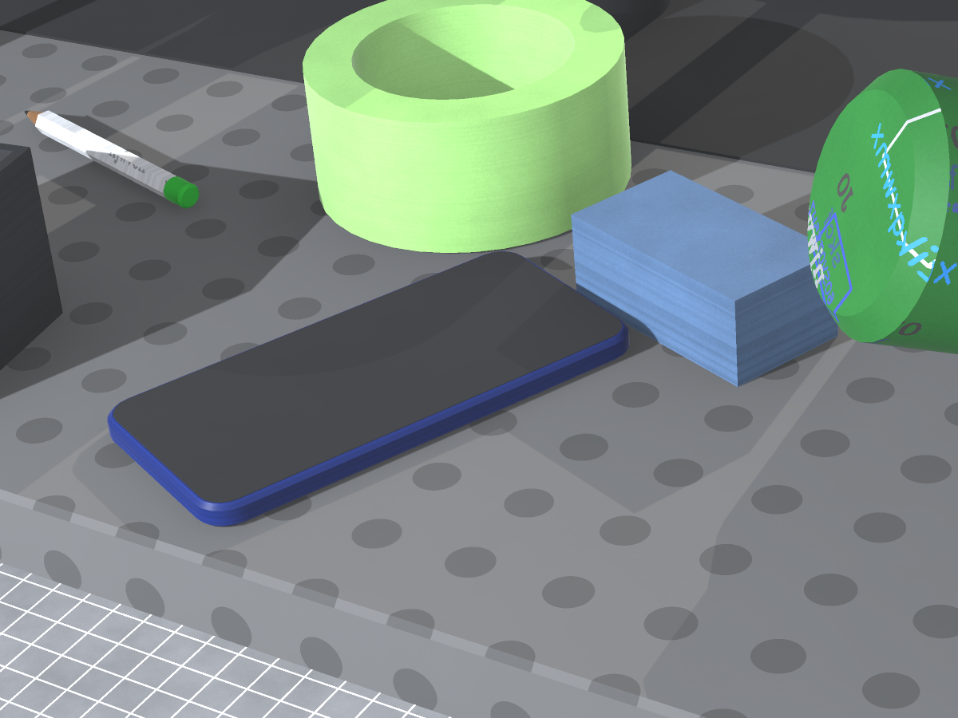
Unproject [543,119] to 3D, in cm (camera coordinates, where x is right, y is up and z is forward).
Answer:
(2.1, 7.8, 80.9)

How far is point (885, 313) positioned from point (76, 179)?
1.256 ft

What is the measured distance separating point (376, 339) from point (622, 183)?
12.7 cm

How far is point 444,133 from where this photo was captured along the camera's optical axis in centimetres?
80.5

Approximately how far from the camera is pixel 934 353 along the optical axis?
29.65 inches

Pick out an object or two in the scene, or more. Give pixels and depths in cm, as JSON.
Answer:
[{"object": "pencil", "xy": [116, 158], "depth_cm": 89.5}, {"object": "block", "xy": [702, 276], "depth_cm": 74.4}]

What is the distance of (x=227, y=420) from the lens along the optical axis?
29.07 inches

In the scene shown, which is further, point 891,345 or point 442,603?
point 442,603

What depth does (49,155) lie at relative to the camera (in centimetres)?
91.9

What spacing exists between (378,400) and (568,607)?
4.33 inches

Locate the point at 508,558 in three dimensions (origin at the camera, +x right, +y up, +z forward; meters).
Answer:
(0.008, -0.054, 0.682)

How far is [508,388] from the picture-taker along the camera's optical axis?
0.74 metres

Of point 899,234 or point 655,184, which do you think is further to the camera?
point 655,184

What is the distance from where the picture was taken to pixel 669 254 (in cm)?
75.7

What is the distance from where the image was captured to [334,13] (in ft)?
3.30

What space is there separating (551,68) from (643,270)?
141mm

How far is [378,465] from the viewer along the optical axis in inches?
28.59

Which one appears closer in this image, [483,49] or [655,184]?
[655,184]
